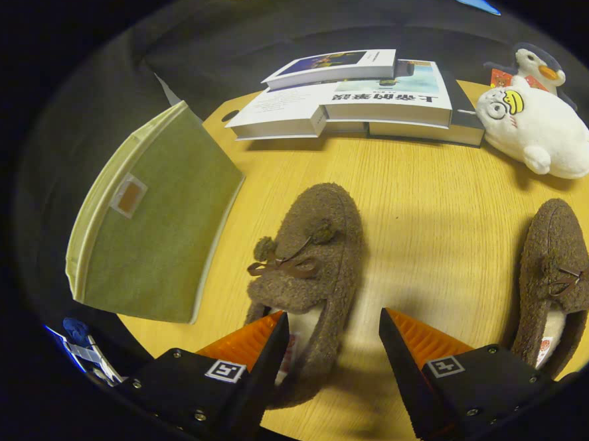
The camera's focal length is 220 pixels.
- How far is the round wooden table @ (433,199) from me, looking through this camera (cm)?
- 20.2 centimetres
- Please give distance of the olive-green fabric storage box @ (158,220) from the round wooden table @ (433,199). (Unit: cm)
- 30.3 centimetres
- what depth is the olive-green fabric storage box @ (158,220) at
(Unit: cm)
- 20.8 centimetres
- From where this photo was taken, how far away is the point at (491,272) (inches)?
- 5.5 inches
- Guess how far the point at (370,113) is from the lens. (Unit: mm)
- 228 millimetres
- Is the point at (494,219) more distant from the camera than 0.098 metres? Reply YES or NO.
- YES
